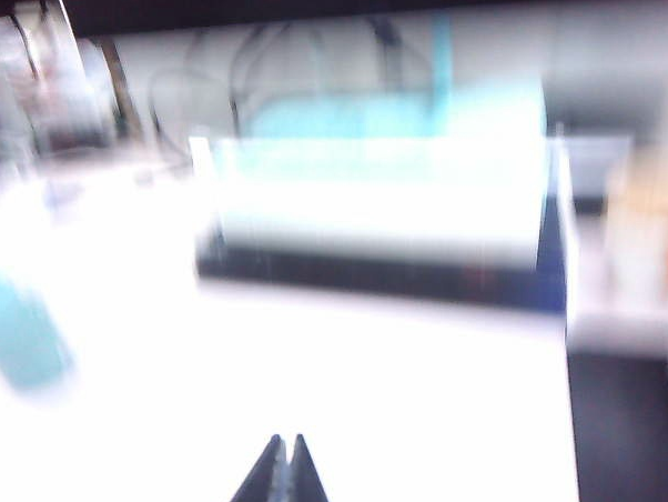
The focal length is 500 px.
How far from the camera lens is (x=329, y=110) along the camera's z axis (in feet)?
1.574

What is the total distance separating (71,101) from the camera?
0.768 metres

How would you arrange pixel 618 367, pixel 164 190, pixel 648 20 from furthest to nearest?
pixel 164 190 → pixel 648 20 → pixel 618 367

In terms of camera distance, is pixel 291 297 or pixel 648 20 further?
pixel 648 20

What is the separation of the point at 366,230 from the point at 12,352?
0.824 ft

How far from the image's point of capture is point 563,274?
336 mm

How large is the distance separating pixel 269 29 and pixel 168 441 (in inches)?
11.92

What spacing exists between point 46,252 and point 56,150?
0.920 ft

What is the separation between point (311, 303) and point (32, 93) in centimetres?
63.5

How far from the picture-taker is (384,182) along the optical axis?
0.374m

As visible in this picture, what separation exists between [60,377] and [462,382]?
271mm

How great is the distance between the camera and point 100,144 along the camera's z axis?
29.05 inches

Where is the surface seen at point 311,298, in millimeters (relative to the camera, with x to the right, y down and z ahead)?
(-18, 37, 398)

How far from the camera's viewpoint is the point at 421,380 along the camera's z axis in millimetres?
316

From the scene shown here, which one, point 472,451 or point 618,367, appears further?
point 618,367

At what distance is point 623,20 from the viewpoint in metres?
0.471

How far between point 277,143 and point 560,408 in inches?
10.75

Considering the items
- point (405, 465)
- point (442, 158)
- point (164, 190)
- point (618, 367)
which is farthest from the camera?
point (164, 190)

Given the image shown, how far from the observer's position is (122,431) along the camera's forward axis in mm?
308

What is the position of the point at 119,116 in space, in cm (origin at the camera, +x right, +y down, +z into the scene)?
(-32.2, -20.2, 76.3)

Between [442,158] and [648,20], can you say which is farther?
[648,20]

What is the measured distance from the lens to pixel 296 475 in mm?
83

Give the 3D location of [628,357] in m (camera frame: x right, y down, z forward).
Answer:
(0.180, 0.065, 0.309)
